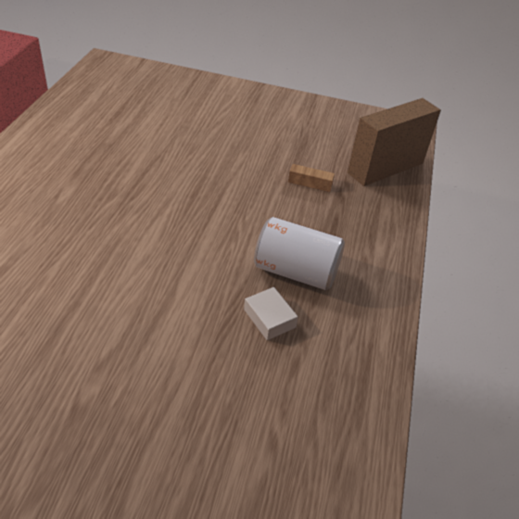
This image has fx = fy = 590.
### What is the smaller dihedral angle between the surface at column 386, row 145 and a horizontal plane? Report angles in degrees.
Approximately 90°

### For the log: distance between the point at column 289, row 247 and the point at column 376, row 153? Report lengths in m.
Approximately 0.279 m

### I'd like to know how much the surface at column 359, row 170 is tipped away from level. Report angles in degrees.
Approximately 90°

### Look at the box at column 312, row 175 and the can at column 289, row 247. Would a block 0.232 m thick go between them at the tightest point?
No

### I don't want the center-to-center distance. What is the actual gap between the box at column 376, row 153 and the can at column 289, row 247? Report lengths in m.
Approximately 0.203 m

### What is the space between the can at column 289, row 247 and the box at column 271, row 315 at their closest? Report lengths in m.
Approximately 0.026 m

